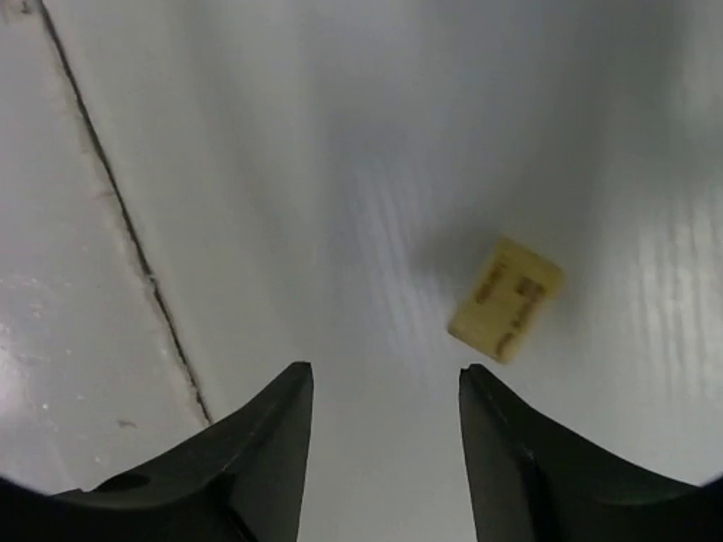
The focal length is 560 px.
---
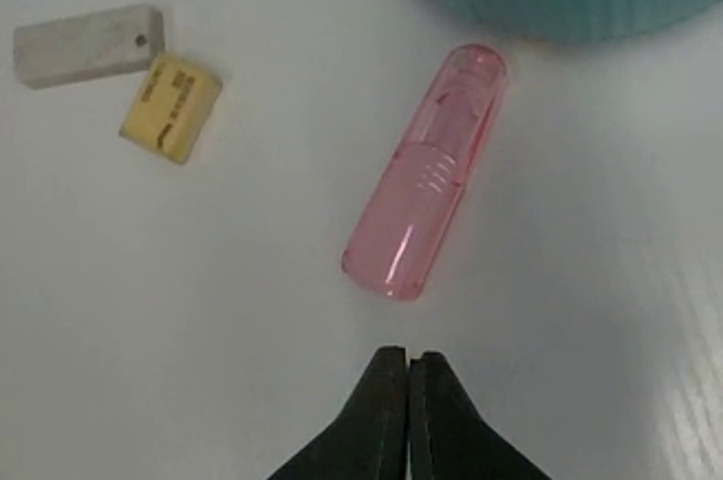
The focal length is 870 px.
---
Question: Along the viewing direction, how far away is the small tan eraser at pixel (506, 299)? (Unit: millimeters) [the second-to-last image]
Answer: 162 mm

